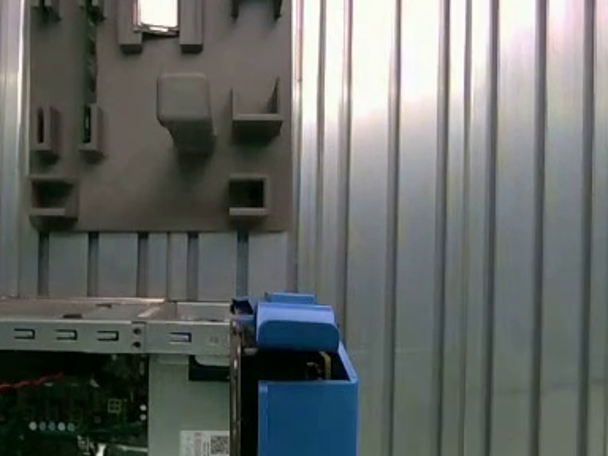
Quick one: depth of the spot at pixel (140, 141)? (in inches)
19.1 in.
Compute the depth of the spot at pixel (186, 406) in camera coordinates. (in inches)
13.1 in.
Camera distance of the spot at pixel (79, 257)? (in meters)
0.482 m.
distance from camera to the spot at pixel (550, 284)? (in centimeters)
52.2 cm.
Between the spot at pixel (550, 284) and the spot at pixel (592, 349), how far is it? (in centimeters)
6.3 cm.
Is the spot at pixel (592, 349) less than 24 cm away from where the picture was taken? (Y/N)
N.
